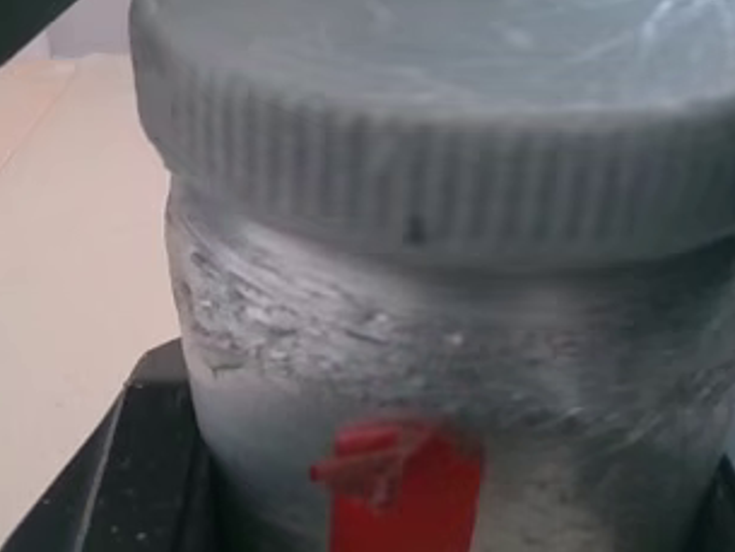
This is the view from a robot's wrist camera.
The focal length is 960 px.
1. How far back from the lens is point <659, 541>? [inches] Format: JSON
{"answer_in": 2.7}
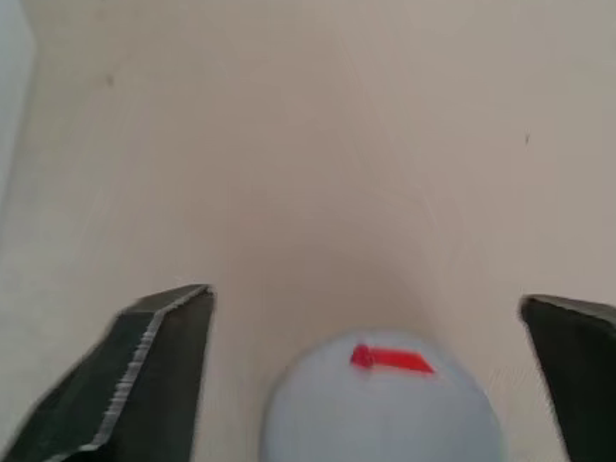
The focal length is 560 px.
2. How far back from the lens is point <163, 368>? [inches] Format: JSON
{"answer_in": 2.9}
